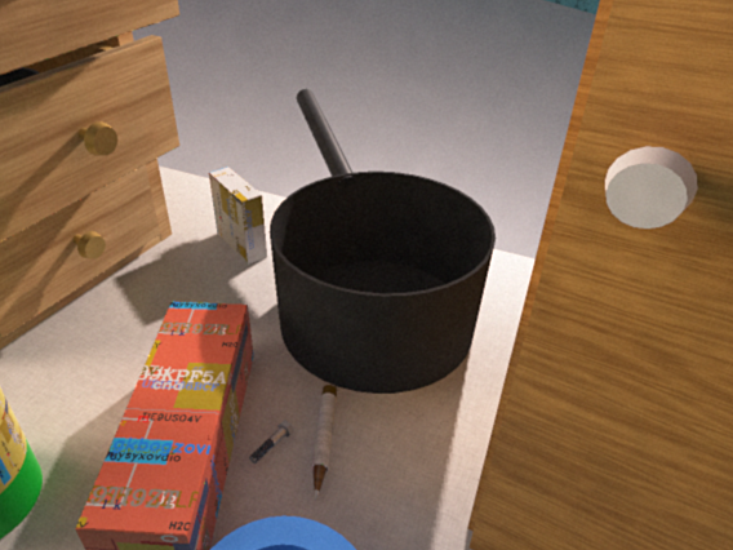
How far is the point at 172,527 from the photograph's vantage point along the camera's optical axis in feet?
1.16

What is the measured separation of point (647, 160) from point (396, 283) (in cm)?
45.3

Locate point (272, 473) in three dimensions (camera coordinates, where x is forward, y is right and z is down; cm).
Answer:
(46.0, -7.3, 15.4)

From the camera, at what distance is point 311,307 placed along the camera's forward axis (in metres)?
0.49

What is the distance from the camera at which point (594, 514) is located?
1.115ft

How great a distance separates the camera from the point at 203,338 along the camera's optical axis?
481 mm

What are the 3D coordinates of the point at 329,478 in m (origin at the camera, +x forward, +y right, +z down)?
(0.459, -0.029, 0.157)

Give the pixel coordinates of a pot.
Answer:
[377,256]

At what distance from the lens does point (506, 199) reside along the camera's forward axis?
201.9 centimetres

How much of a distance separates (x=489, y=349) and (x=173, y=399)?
0.980 ft

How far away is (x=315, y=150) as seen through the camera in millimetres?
2276

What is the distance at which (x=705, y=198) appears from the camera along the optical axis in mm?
222

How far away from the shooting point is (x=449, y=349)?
20.57 inches

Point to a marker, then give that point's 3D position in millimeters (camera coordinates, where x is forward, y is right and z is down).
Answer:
(323, 437), at (474, -35, 129)

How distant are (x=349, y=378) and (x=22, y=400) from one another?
0.946 ft

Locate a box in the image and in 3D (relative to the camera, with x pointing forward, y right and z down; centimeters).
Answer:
(239, 214), at (63.5, -13.9, -6.5)
